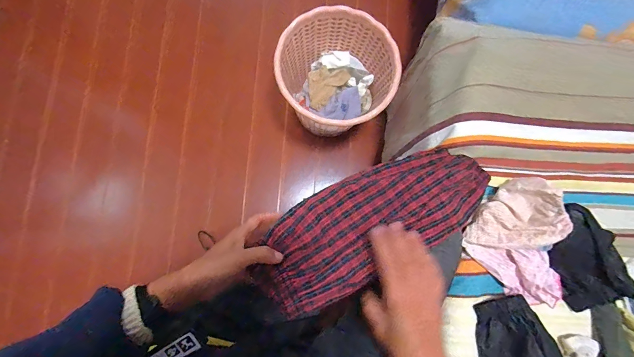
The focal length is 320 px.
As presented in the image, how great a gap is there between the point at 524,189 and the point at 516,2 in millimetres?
383

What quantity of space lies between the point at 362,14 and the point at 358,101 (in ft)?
0.639

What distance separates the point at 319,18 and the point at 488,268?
1.994 feet

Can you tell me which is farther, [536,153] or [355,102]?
[355,102]

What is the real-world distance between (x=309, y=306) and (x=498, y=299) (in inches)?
11.65

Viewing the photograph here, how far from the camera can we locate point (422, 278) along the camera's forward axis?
0.376 meters

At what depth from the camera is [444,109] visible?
1.868 feet

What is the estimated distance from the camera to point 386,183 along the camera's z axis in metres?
0.454

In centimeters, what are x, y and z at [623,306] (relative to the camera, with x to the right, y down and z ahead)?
(49.3, 20.5, 51.0)

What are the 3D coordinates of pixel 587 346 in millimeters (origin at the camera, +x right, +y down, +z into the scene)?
(407, 253, 479)

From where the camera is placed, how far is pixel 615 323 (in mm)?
483

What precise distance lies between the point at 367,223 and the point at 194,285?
0.768 feet

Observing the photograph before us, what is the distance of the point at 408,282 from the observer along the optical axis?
0.364 m

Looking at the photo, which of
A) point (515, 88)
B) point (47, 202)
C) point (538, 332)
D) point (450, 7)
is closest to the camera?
point (538, 332)

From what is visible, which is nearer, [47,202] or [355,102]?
[355,102]

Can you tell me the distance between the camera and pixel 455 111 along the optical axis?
1.809 ft

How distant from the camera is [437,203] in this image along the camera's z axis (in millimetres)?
449

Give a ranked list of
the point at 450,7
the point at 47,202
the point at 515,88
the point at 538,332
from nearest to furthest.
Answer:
the point at 538,332, the point at 515,88, the point at 450,7, the point at 47,202

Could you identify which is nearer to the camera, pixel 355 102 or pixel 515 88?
pixel 515 88

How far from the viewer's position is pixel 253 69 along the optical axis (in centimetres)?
93.9

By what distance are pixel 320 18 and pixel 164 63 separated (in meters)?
0.486

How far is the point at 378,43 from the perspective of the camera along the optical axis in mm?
741

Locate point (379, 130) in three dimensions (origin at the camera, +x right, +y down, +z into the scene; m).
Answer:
(0.177, -0.135, 0.900)
